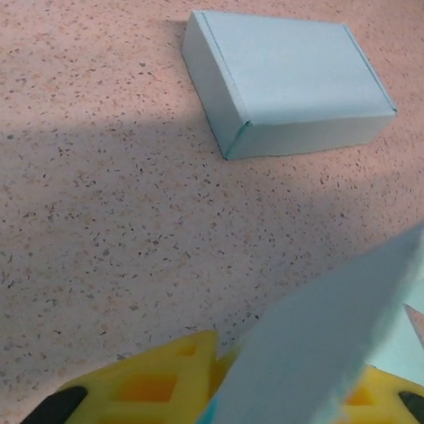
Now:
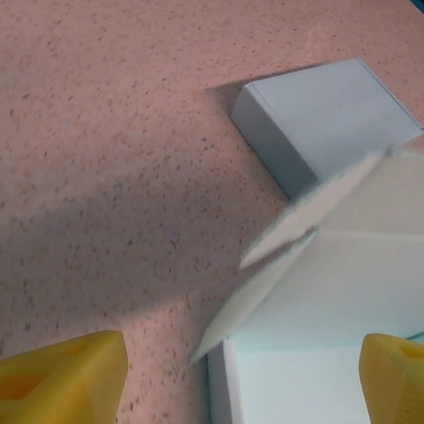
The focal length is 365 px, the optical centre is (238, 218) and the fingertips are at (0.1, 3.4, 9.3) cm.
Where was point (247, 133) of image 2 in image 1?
[193, 69]
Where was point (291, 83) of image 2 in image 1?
[252, 24]
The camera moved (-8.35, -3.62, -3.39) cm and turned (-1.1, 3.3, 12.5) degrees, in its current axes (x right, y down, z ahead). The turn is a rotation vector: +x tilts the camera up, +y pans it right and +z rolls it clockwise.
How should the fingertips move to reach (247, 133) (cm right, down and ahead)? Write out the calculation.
In image 1: (193, 69)
Lens distortion: small
Without the rotation = (193, 69) rotated by (1.1, -3.3, -12.5) degrees = (139, 75)
Parallax in x = 139 - 247 = -108 px
Pixels from centre = 139 - 238 = -99 px
Depth = (focal length · move right - pixels from centre · move ahead) / parallax = (365 · (-8.35) - (-99) · (-3.39)) / (-108) = (-3047.75 - 335.61) / (-108) = -3383.36 / (-108) = 31.3 cm
Right of the camera = (x - centre x) · depth / focal length = (247 - 238) · 31.3 / 365 = 0.8 cm
Down from the camera = (y - centre y) · depth / focal length = (133 - 218) · 31.3 / 365 = -7.3 cm
Offset = (right, down, depth) - fingertips = (0.8, -7.3, 31.3) - (0.1, 3.4, 9.3) = (0.7, -10.7, 22.0) cm
Between the fingers? no
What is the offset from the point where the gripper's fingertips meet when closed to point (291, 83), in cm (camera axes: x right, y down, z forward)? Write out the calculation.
In image 1: (252, 24)
Lens distortion: small
Without the rotation = (252, 24) rotated by (1.1, -3.3, -12.5) degrees = (188, 18)
Parallax in x = 188 - 291 = -103 px
Pixels from centre = 188 - 238 = -50 px
Depth = (focal length · move right - pixels from centre · move ahead) / parallax = (365 · (-8.35) - (-50) · (-3.39)) / (-103) = (-3047.75 - 169.5) / (-103) = -3217.25 / (-103) = 31.2 cm
Right of the camera = (x - centre x) · depth / focal length = (291 - 238) · 31.2 / 365 = 4.5 cm
Down from the camera = (y - centre y) · depth / focal length = (83 - 218) · 31.2 / 365 = -11.5 cm
Offset = (right, down, depth) - fingertips = (4.5, -11.5, 31.2) - (0.1, 3.4, 9.3) = (4.4, -14.9, 21.9) cm
Between the fingers? no
